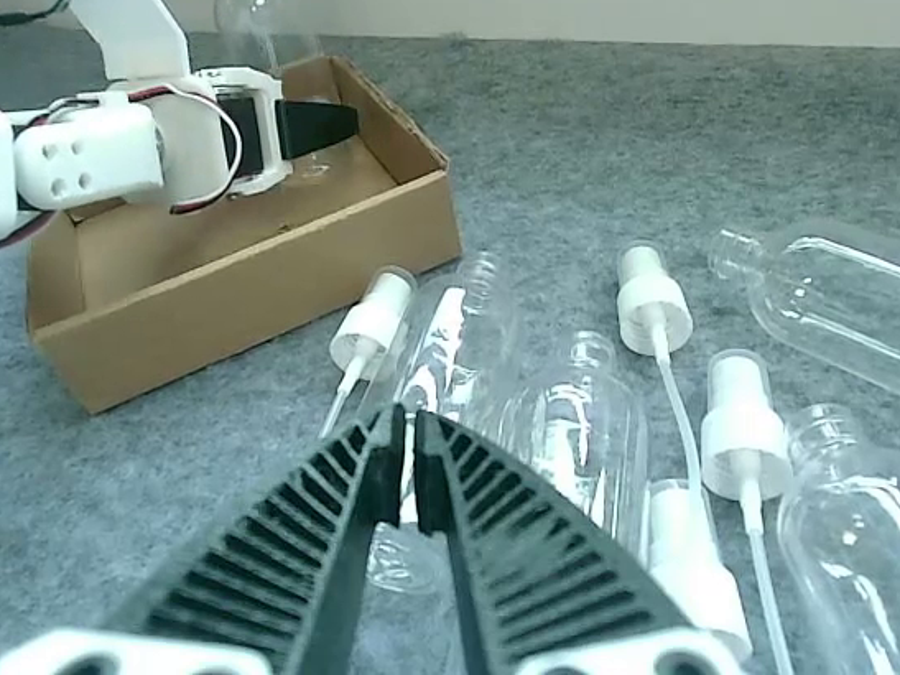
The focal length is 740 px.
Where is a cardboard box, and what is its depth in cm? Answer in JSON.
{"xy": [143, 295], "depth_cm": 24.8}
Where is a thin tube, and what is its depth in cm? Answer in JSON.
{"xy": [762, 572], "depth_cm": 18.8}
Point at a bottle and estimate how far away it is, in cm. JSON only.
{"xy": [872, 522], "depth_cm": 19.4}
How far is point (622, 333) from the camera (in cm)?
24.6
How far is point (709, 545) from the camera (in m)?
0.182
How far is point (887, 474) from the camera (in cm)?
20.3
